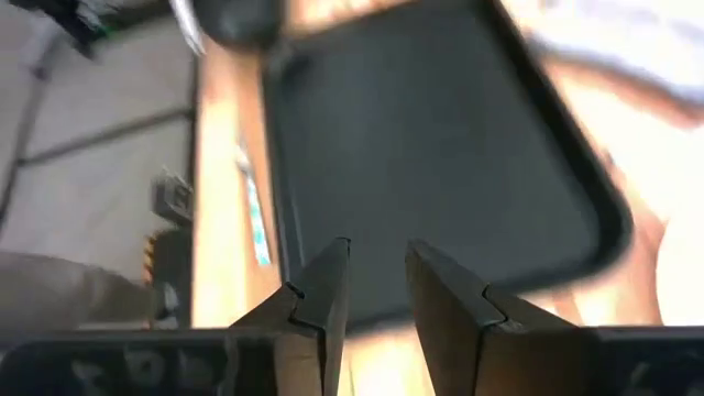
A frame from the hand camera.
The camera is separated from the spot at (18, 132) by 183.0 cm.
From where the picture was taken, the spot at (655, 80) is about 40.4 cm away.
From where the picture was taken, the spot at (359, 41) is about 53.6 cm away.
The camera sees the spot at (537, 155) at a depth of 40.2 cm.
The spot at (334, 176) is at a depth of 45.2 cm.
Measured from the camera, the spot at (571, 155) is 38.6 cm away.
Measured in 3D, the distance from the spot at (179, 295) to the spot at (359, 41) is 42.9 cm.
